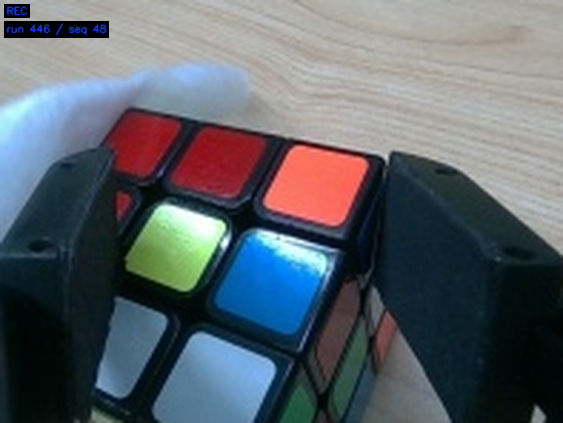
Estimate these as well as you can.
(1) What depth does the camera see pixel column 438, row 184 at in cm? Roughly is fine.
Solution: Approximately 9 centimeters.
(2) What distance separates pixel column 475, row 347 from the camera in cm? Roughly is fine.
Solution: It's about 8 centimeters away.
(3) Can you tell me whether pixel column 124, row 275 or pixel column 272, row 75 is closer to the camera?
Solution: Pixel column 124, row 275.
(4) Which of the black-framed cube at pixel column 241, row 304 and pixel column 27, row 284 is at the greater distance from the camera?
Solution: I'd go with the black-framed cube at pixel column 241, row 304.
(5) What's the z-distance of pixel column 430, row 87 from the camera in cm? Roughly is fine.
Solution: It's about 19 centimeters away.
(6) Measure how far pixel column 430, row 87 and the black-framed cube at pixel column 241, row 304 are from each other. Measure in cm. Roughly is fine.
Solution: Roughly 12 centimeters.
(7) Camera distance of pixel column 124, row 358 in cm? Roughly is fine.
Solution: About 9 centimeters from the camera.
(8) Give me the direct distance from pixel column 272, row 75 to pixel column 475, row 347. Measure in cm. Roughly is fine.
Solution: Best guess: 15 centimeters.
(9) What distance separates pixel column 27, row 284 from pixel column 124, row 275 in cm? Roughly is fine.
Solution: Looks like 3 centimeters.
